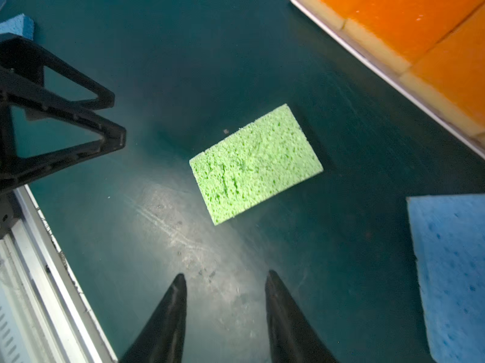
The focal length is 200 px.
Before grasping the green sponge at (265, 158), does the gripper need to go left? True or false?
False
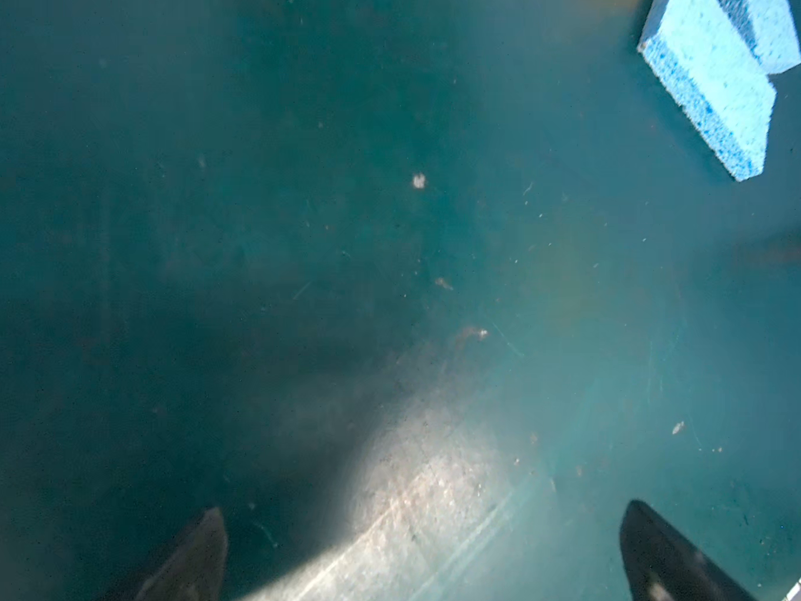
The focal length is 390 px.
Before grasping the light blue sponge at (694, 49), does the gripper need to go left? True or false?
False
